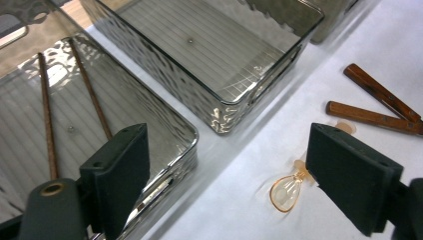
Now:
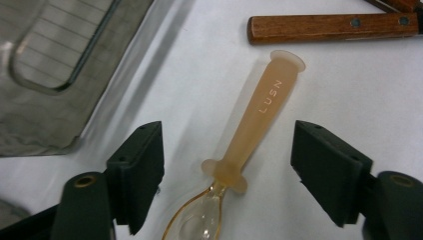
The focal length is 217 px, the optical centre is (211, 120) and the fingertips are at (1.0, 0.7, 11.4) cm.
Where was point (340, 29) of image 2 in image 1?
[376, 119]
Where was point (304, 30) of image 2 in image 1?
[357, 114]
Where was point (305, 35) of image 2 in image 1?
[357, 117]
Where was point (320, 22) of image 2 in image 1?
[366, 113]
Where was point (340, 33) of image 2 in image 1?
[376, 121]
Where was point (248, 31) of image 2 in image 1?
[327, 107]
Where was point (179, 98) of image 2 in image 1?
[285, 127]
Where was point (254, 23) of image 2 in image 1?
[332, 104]
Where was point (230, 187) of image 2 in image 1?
[307, 178]
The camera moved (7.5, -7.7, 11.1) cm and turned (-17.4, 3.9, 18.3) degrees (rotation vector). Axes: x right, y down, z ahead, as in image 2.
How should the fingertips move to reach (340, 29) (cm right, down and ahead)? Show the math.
Same point in image 1: (376, 119)
Lens distortion: small
Corrected for the turn = (376, 119) rotated by (17.4, -3.9, -18.3) degrees = (347, 1)
Disparity in y = 1 - 29 = -28 px
Pixels from centre = 1 - 120 = -119 px
Depth = (focal length * move down - pixels from centre * move ahead) / disparity = (217 * (-7.7) - (-119) * 11.1) / (-28) = (-1670.9 - (-1320.9)) / (-28) = -350 / (-28) = 12.5 cm
Right of the camera = (x - centre x) * depth / focal length = (340 - 211) * 12.5 / 217 = 7.4 cm
Down from the camera = (y - centre y) * depth / focal length = (29 - 120) * 12.5 / 217 = -5.2 cm
From the fingertips = (right, down, depth) - fingertips = (7.4, -5.2, 12.5) - (1.0, 0.7, 11.4) = (6.4, -5.9, 1.1) cm
Between the fingers? no
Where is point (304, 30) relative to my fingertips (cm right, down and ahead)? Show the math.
Same point in image 1: (357, 114)
Lens distortion: small
Corrected for the turn = (357, 114) rotated by (17.4, -3.9, -18.3) degrees = (328, 1)
Disparity in y = 1 - 30 = -29 px
Pixels from centre = 1 - 120 = -119 px
Depth = (focal length * move down - pixels from centre * move ahead) / disparity = (217 * (-7.7) - (-119) * 11.1) / (-29) = (-1670.9 - (-1320.9)) / (-29) = -350 / (-29) = 12.1 cm
Right of the camera = (x - centre x) * depth / focal length = (304 - 211) * 12.1 / 217 = 5.2 cm
Down from the camera = (y - centre y) * depth / focal length = (30 - 120) * 12.1 / 217 = -5.0 cm
From the fingertips = (right, down, depth) - fingertips = (5.2, -5.0, 12.1) - (1.0, 0.7, 11.4) = (4.2, -5.7, 0.7) cm
Between the fingers? no
